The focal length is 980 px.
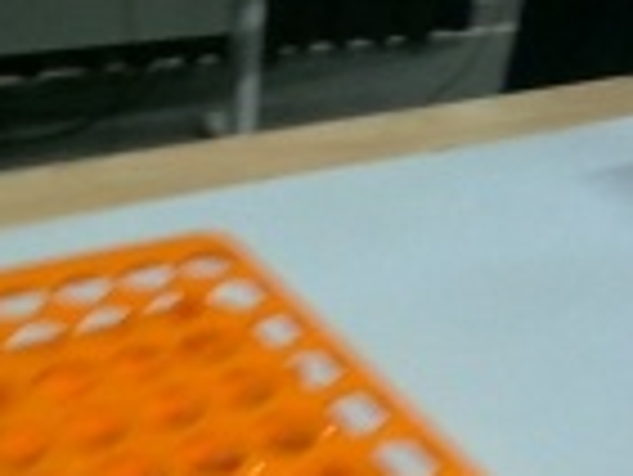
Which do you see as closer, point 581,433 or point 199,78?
point 581,433

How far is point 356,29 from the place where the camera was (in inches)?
105.09

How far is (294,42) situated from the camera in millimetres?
2573

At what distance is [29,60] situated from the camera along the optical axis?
7.363ft

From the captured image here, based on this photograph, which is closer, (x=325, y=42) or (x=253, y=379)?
(x=253, y=379)

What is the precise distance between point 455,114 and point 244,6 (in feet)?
4.278

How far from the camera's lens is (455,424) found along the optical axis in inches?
13.73

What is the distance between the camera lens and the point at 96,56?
2.322m

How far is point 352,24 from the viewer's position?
2.652m

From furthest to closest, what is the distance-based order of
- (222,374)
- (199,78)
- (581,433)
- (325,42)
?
(325,42) → (199,78) → (581,433) → (222,374)

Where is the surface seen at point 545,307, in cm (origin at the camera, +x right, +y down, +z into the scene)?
(9.7, 3.0, 42.6)

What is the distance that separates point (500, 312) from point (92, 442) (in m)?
0.215

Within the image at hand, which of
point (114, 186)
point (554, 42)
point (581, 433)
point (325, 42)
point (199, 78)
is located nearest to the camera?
point (581, 433)

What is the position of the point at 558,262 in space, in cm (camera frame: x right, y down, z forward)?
(11.1, 1.2, 46.3)

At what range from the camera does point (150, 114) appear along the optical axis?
2176 millimetres

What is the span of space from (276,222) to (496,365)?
13.7 cm

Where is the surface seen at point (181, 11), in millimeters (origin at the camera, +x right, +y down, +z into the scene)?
(-266, -438, 1927)

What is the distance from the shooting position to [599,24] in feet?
5.069

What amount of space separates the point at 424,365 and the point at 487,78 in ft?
7.619

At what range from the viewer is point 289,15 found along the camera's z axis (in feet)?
8.294

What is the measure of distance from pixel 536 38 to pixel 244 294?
141.0 centimetres

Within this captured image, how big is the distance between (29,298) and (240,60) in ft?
5.544
